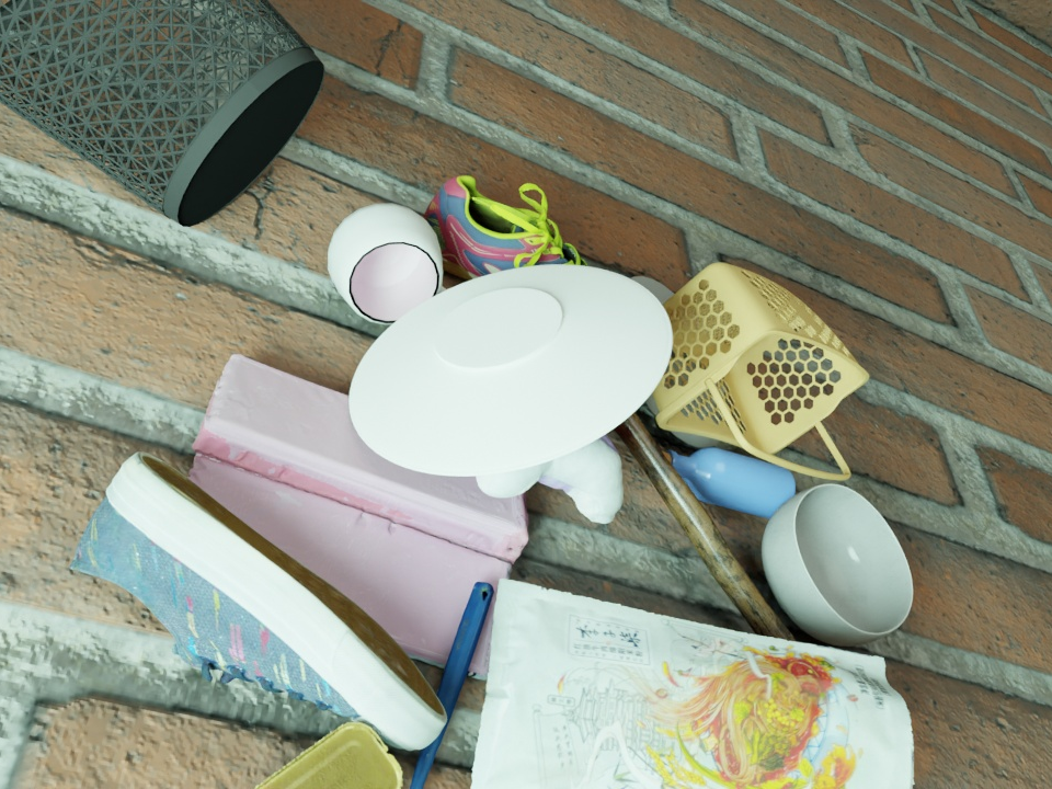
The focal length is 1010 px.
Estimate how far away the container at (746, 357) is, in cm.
84.4
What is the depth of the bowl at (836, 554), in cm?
84.0
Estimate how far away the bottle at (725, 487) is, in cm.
86.7
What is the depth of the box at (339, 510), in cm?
67.0
